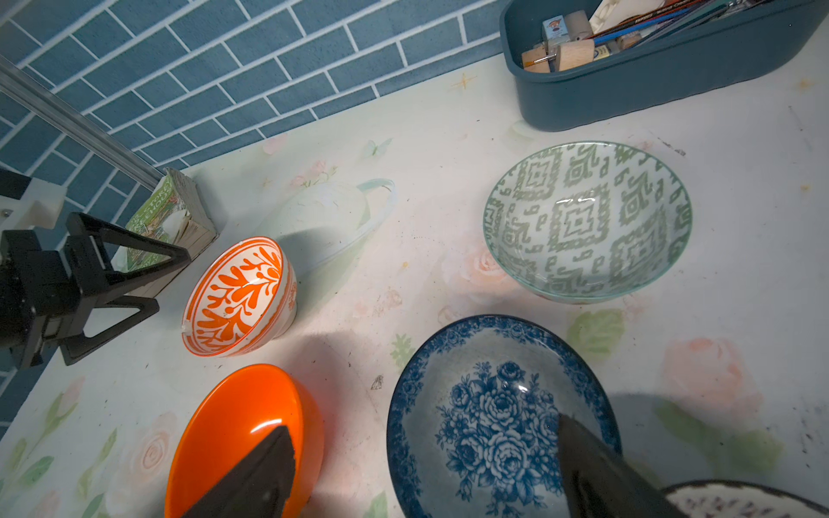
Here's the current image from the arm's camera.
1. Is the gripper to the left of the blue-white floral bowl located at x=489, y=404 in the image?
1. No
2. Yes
2.
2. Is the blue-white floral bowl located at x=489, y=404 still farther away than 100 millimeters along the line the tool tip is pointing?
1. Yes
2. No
2.
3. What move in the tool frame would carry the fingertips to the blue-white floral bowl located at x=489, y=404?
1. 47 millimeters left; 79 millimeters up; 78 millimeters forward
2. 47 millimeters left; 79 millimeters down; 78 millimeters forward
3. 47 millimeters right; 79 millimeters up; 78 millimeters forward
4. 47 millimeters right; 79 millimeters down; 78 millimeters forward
4.
